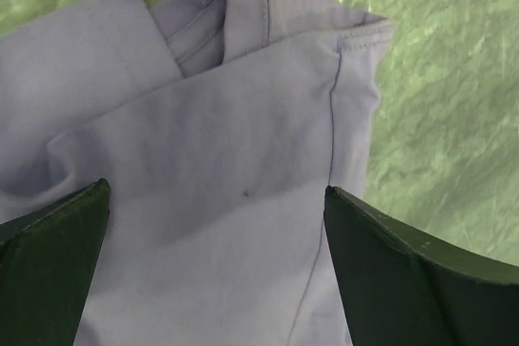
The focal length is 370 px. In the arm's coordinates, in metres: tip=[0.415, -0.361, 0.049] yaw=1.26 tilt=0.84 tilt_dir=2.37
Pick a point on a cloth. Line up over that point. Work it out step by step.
Cloth: pixel (219, 103)
Going straight down, the gripper lands at: (199, 182)
Offset right in the picture: about 0.009 m
Offset up in the picture: about 0.034 m
Picture right, in the arm's axes = (cos(yaw), sin(yaw)) = (cos(1.26), sin(1.26)) = (0.306, 0.952)
Picture up, in the arm's axes = (-sin(yaw), cos(yaw)) = (-0.952, 0.306)
Move = offset right * picture right + offset up * picture up = 0.009 * (0.306, 0.952) + 0.034 * (-0.952, 0.306) = (-0.030, 0.019) m
Goal = tip + move = (0.415, -0.361) + (-0.030, 0.019) = (0.385, -0.342) m
Distance to move = sqrt((-0.030)^2 + 0.019^2) = 0.036 m
Already lined up (within 0.02 m)? 0.036 >= 0.02, so no
